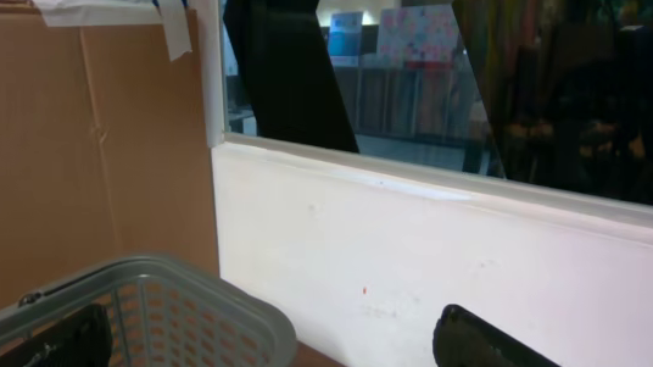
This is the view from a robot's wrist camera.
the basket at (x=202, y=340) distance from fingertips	44.1 cm
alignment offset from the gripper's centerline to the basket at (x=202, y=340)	8.5 cm to the left, 32.1 cm down
